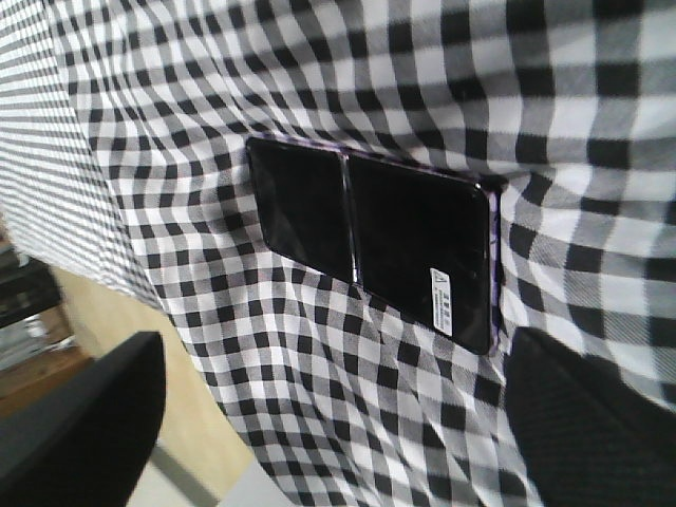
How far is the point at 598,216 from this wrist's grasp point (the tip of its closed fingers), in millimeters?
79

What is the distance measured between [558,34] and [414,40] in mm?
41

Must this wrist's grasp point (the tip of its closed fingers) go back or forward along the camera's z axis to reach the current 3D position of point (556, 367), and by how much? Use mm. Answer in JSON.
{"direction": "back", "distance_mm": 21}

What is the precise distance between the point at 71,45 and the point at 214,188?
0.144 metres

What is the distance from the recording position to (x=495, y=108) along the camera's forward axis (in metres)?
0.145

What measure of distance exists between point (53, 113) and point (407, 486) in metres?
0.640

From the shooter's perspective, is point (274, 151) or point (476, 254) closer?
point (476, 254)

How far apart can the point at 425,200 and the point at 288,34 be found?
78mm

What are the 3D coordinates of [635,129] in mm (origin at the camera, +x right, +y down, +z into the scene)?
(67, -24, 122)

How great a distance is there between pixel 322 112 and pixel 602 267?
0.115 m

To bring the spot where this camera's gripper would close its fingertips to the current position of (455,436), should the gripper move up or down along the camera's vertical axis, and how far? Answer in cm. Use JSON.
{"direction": "down", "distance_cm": 5.3}

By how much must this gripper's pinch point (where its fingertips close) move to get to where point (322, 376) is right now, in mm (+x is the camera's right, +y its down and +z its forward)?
(-10, 45, 158)

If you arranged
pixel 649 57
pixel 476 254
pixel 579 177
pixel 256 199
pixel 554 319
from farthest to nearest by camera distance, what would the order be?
pixel 256 199, pixel 476 254, pixel 554 319, pixel 579 177, pixel 649 57

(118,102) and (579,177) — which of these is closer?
(579,177)

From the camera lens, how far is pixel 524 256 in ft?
0.544

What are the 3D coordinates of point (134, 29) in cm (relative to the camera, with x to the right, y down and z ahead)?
(-10.7, -10.8, 27.6)

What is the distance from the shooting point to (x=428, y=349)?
0.229m

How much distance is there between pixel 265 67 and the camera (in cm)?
21.4

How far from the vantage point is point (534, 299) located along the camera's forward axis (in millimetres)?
168

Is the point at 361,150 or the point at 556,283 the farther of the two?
the point at 361,150

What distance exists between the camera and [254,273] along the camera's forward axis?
1.069 feet

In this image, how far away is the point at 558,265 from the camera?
0.511 ft

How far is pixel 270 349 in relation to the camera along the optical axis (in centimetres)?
31.7

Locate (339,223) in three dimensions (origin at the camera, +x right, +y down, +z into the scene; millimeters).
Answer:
(0, -6, 248)

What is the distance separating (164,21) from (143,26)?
0.79 inches

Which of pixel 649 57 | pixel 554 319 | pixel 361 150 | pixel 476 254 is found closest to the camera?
pixel 649 57

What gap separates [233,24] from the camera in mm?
211
